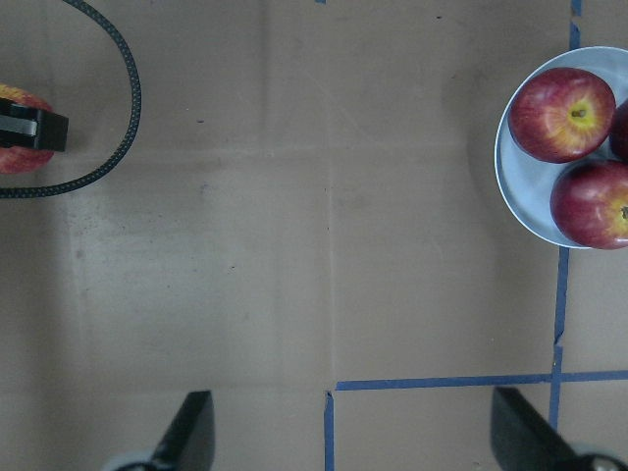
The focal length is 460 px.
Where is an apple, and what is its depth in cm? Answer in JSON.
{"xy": [561, 113], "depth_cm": 36.6}
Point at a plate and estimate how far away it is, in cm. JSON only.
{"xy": [526, 179], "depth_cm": 44.0}
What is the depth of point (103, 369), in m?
0.466
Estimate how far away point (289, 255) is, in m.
0.453
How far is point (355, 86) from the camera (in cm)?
42.8
